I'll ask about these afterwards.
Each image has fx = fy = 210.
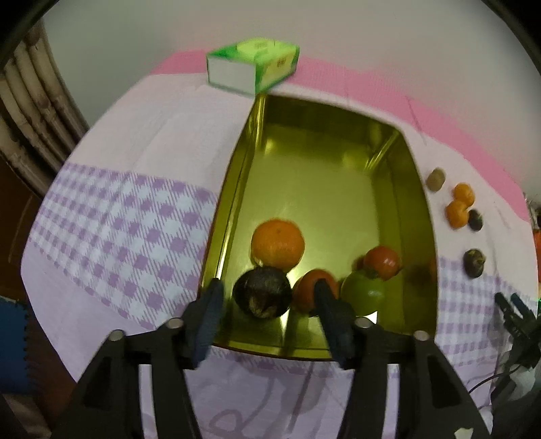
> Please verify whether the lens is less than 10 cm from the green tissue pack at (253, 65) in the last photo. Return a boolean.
False
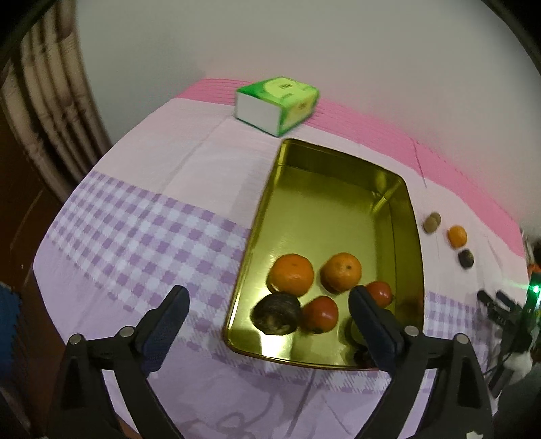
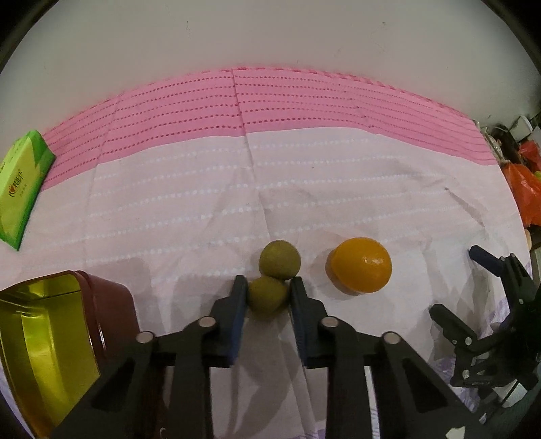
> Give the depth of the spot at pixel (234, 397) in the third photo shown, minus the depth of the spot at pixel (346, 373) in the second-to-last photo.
-6.1 cm.
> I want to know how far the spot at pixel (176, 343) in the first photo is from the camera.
~6.5 cm.
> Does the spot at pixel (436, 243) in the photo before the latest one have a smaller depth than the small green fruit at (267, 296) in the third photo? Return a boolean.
False
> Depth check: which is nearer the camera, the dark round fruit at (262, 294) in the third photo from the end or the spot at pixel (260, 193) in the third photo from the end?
The dark round fruit at (262, 294) in the third photo from the end.
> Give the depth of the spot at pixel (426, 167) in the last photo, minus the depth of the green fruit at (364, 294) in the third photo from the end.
4.7 cm.
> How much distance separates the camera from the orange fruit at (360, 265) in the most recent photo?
~10.7 cm.
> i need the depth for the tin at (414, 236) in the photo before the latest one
~19.2 cm.
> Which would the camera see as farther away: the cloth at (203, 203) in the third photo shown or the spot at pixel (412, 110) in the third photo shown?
The spot at pixel (412, 110) in the third photo shown.
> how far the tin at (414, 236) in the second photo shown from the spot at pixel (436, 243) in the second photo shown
~11.2 cm.
